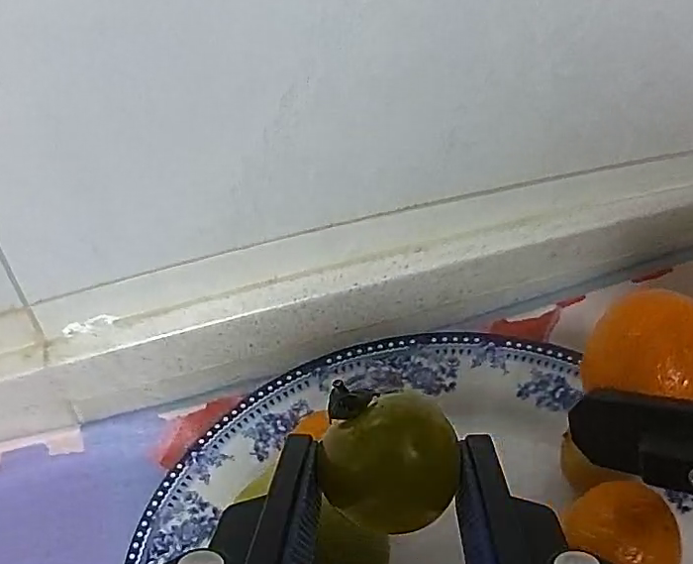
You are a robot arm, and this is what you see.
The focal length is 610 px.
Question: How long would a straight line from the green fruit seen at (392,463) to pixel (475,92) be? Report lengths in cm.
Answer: roughly 15.1cm

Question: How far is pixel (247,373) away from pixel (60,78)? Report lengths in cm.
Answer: roughly 13.3cm

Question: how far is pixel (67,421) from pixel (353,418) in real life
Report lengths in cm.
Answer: roughly 16.9cm

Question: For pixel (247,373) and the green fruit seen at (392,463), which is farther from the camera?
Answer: pixel (247,373)

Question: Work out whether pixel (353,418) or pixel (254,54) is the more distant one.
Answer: pixel (254,54)

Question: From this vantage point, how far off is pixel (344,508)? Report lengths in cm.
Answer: roughly 11.0cm

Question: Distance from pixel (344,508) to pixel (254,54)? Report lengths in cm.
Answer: roughly 13.7cm

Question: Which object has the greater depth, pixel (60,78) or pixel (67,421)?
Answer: pixel (67,421)

